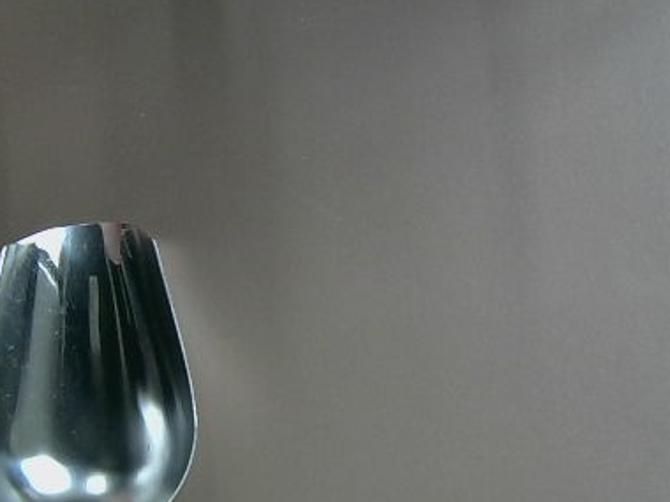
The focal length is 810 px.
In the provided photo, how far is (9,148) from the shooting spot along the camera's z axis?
1.310 feet

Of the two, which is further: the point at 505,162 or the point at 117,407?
the point at 505,162

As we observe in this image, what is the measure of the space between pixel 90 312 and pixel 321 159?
0.128 meters

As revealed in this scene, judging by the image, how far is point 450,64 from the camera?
0.398m

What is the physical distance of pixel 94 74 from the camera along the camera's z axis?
0.401 metres

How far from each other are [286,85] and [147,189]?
0.083m

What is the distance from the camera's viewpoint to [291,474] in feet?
1.259

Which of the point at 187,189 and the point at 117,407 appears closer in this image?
the point at 117,407

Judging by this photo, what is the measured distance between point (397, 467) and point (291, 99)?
0.602ft

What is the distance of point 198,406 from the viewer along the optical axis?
388mm

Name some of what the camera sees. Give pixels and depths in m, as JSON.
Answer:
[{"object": "steel scoop", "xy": [83, 402], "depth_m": 0.369}]

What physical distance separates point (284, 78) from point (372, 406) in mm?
163

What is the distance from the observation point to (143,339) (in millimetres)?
374

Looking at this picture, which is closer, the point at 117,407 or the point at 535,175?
the point at 117,407

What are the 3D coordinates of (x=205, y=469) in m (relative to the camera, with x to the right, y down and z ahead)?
(-0.061, 0.104, 0.385)

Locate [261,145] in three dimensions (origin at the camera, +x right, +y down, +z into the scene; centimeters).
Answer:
(-3.5, -5.0, 39.7)

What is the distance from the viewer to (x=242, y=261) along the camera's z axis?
39.3 cm

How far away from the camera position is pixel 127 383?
37.1cm
